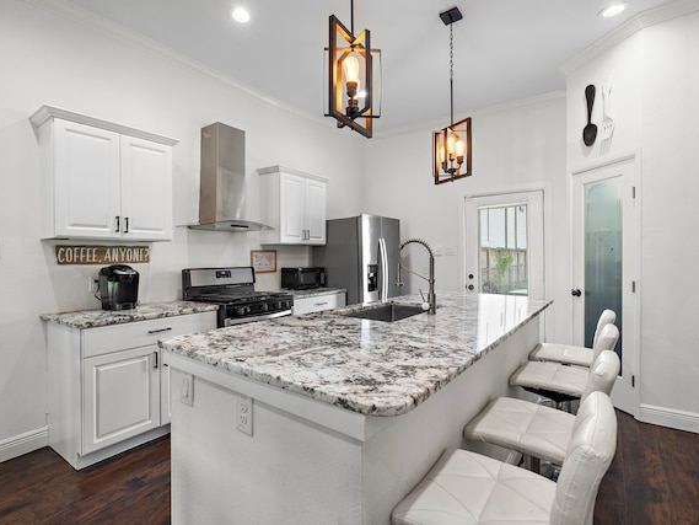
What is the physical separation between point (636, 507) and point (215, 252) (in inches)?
138

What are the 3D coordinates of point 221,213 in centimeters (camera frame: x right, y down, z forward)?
(-112, -43, 329)

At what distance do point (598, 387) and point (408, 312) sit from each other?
4.41ft

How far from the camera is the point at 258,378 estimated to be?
108 centimetres

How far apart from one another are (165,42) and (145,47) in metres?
0.16

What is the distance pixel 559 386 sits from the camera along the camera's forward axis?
199 centimetres

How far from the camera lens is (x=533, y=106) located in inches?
168

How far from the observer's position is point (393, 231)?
4.86 metres

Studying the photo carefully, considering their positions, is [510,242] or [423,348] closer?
[423,348]

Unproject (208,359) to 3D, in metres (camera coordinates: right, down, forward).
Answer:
(-0.46, 0.32, 1.23)

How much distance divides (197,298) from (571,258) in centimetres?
348

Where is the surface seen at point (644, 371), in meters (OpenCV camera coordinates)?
(2.26, 0.84, 2.89)

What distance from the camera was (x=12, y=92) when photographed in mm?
2414

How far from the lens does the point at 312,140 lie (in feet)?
15.7

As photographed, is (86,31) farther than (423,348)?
Yes

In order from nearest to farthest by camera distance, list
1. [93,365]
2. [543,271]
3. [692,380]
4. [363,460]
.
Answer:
[363,460] → [93,365] → [692,380] → [543,271]

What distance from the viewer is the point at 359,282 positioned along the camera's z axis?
14.0 ft

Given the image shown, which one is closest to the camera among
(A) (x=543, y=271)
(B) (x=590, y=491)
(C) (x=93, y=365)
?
(B) (x=590, y=491)

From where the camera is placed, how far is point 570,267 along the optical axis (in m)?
3.65

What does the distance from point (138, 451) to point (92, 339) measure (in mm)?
828

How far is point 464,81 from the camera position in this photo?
3.87 meters

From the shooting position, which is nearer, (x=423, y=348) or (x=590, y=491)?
(x=590, y=491)

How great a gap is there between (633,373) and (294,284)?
3.16 metres
